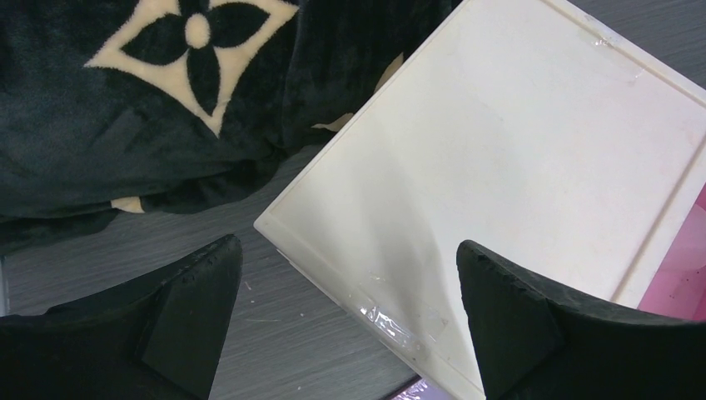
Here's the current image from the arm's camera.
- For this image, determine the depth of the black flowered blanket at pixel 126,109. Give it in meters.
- Looks like 0.278 m.
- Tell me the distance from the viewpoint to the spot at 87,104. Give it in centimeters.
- I'd say 26.6 cm.
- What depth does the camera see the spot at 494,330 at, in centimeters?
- Maybe 10.9 cm.
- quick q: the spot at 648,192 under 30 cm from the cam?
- Yep
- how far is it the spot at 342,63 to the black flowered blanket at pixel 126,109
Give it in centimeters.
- Close to 17.6 cm.
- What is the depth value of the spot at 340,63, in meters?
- It's 0.306 m away.
